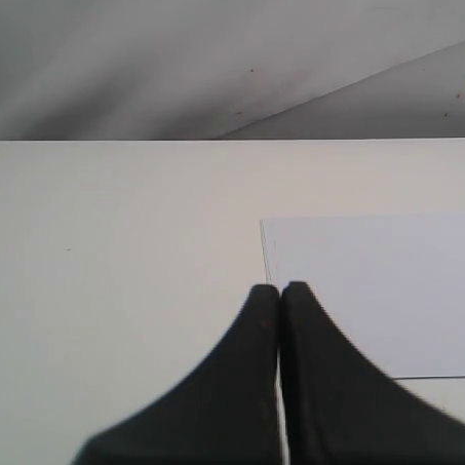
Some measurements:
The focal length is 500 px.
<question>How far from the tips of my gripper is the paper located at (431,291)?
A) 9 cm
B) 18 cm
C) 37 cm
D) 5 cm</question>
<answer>C</answer>
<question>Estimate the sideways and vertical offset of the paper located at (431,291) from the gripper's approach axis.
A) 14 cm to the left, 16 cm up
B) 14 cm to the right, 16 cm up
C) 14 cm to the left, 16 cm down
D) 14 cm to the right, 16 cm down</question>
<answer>D</answer>
